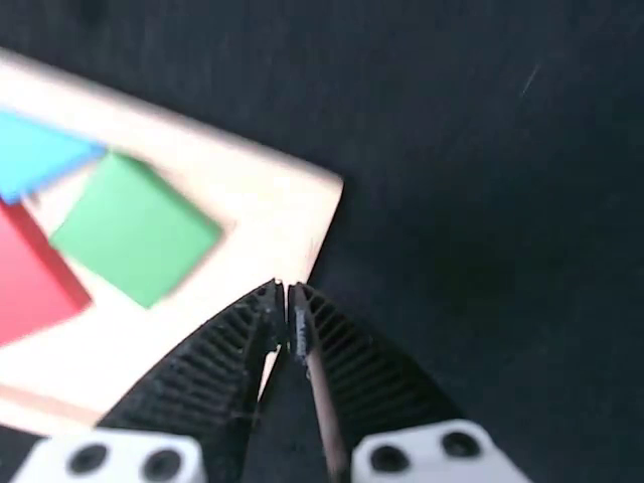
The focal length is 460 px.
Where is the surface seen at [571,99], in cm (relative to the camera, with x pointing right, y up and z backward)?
(6.7, 3.5, -12.0)

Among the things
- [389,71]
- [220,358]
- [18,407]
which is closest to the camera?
[220,358]

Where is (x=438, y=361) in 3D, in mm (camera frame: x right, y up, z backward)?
(42, -44, -157)

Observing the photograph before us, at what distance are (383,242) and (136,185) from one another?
7.3 centimetres

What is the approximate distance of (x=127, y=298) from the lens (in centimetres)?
15.0

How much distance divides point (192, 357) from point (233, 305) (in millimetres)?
21

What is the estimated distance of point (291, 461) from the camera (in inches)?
7.05

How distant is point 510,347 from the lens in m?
0.154

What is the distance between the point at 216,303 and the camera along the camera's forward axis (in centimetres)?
14.9

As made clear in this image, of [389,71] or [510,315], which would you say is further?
[510,315]

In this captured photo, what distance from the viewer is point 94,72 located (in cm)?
12.0

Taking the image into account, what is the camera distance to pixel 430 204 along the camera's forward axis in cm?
13.3

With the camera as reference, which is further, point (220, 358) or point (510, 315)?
point (510, 315)

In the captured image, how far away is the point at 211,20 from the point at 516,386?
0.151 m

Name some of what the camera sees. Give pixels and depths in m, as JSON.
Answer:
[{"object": "green square", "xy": [136, 227], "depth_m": 0.132}]

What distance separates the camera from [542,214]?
0.134 m

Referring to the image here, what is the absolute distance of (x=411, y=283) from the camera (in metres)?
0.145
